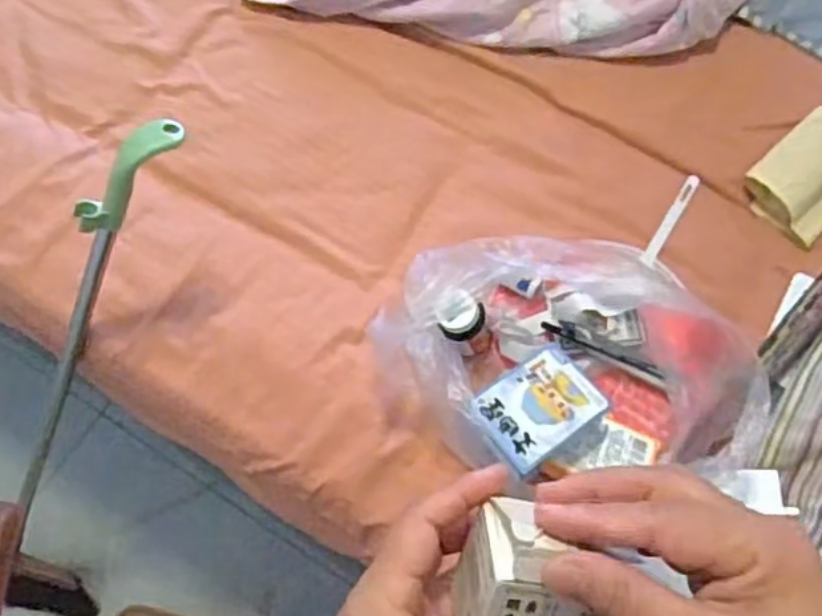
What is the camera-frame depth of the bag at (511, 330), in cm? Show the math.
Edge pixels: (373, 345), (757, 361)
Actual size across the view ≈ 35.4 cm
Apparent size = √((757 − 373)² + (361 − 345)²) = 384 px
Focal length ≈ 780 px
Depth = focal length × actual size / apparent size = 780 × 35.4 / 384 = 71.9 cm
